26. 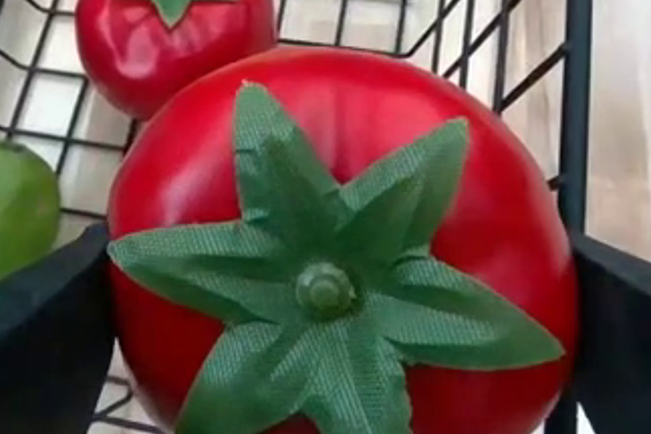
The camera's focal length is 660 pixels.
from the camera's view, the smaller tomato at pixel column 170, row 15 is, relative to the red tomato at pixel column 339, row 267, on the left.
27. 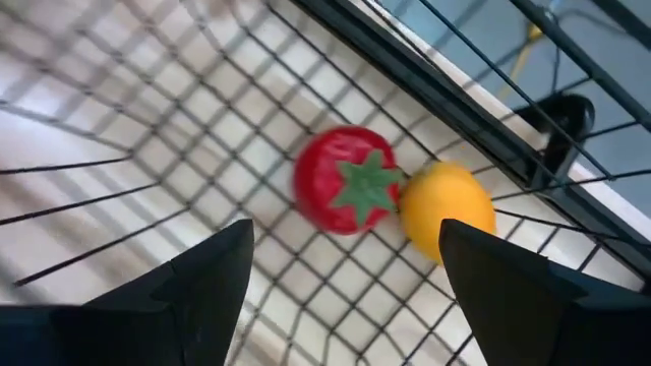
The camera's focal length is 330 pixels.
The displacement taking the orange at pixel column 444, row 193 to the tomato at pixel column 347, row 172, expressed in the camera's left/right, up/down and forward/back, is 6.0 cm to the left, 1.3 cm up and 1.4 cm back.
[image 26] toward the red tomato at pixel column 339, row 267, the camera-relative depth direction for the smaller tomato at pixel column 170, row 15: closer
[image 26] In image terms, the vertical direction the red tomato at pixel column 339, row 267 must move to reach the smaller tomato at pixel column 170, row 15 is up.
